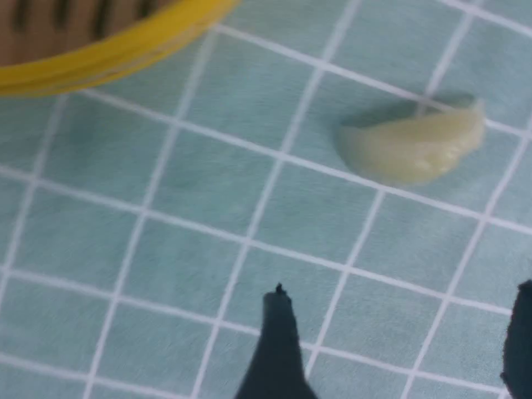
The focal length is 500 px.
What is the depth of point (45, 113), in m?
0.205
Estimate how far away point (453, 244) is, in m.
0.224
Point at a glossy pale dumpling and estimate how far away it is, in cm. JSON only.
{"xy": [404, 151], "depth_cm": 19.8}
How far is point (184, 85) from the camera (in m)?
0.205
